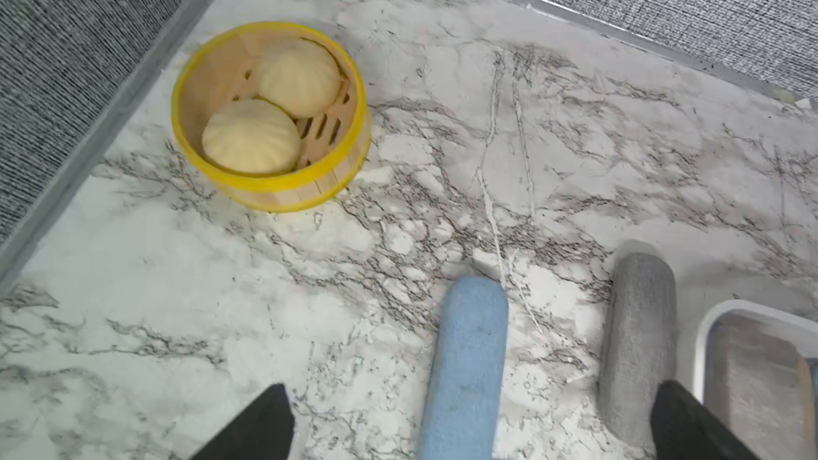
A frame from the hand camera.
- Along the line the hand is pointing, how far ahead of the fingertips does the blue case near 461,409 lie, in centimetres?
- Looks like 14.0 centimetres.
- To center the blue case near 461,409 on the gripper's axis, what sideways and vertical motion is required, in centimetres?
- Move the gripper 0.1 centimetres to the left and 20.6 centimetres down.
